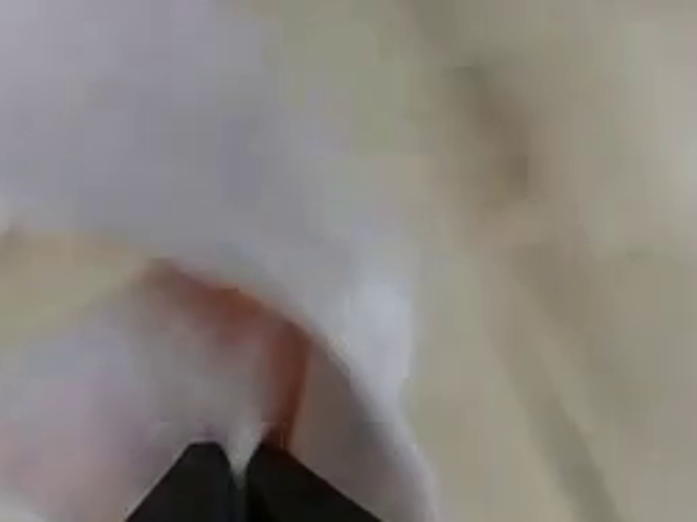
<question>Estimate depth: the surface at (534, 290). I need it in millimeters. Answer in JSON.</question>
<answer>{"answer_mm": 191}</answer>
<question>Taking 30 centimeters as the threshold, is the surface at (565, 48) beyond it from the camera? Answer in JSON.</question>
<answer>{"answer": false}</answer>
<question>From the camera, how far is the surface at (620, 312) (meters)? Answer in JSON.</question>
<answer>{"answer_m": 0.191}</answer>
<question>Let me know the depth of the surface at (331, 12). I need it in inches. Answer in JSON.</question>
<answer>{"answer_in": 7.8}</answer>
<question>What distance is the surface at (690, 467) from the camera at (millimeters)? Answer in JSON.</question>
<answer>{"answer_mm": 187}</answer>
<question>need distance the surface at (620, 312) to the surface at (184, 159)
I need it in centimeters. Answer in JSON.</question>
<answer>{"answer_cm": 9.3}</answer>
